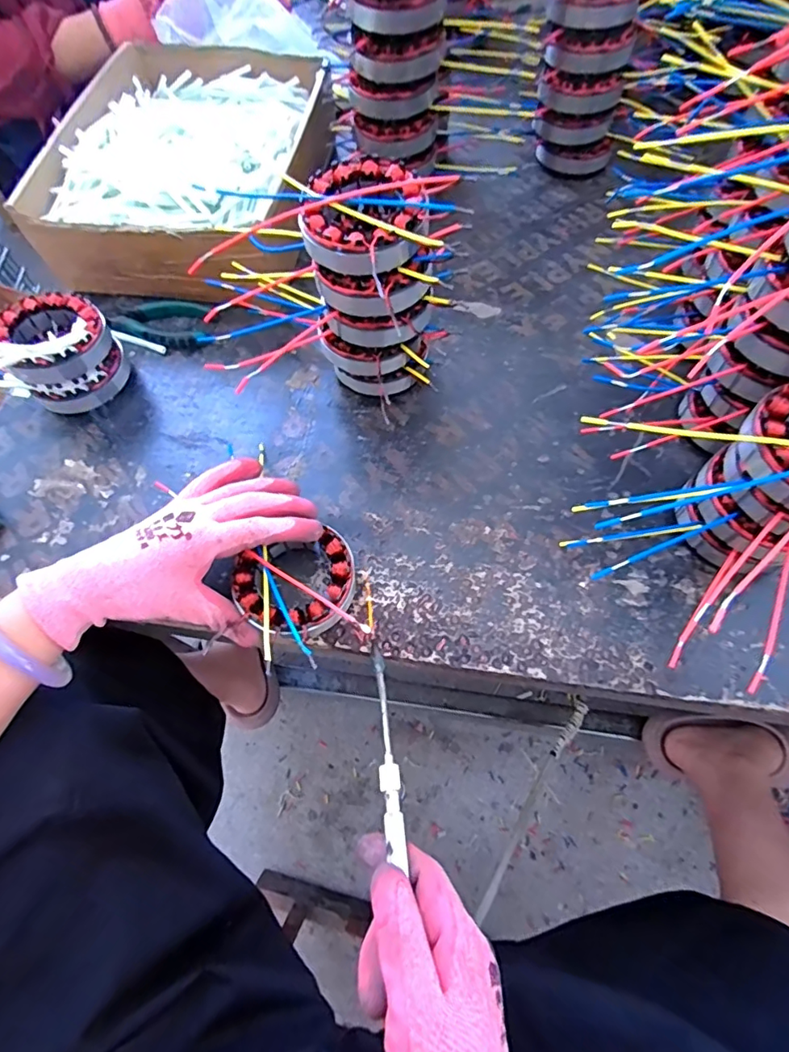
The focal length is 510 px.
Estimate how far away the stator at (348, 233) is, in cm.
34.8
